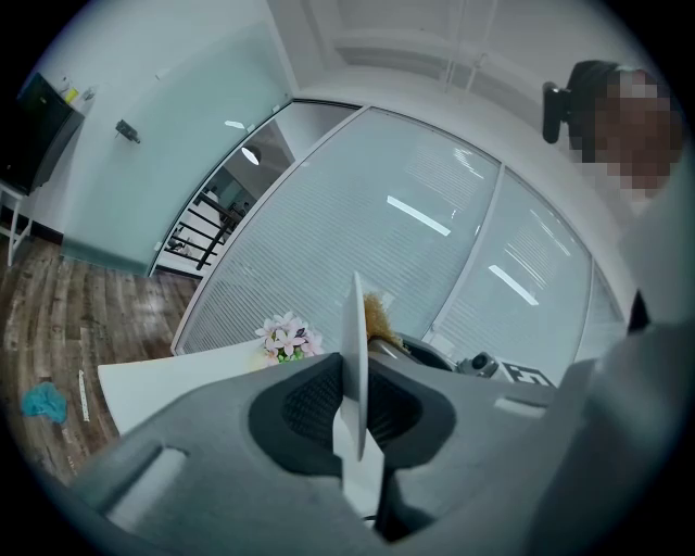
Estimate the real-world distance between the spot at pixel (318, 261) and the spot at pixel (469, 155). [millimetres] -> 1189
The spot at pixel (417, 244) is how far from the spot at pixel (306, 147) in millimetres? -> 2337
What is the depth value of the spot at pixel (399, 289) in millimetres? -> 683
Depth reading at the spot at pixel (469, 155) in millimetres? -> 792
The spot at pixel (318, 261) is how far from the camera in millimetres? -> 754
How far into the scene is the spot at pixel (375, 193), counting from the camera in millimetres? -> 795
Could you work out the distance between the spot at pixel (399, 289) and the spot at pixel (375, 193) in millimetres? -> 502
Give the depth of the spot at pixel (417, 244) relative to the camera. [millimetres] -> 713
